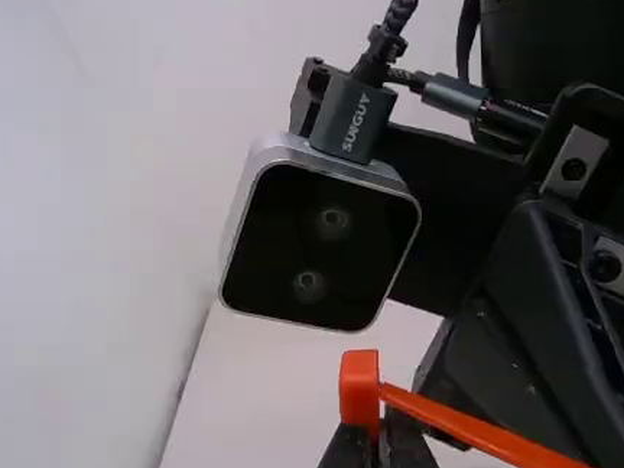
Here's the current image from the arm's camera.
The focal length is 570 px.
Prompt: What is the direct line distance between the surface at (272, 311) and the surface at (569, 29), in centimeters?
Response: Approx. 13.3cm

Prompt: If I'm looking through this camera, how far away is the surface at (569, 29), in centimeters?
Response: Approx. 17.7cm

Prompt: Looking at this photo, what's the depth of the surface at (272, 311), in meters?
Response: Approx. 0.144m

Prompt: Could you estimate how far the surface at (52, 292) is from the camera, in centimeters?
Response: Approx. 66.3cm

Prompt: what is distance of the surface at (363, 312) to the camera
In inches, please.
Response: Approx. 5.8in

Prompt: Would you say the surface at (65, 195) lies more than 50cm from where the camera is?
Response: Yes

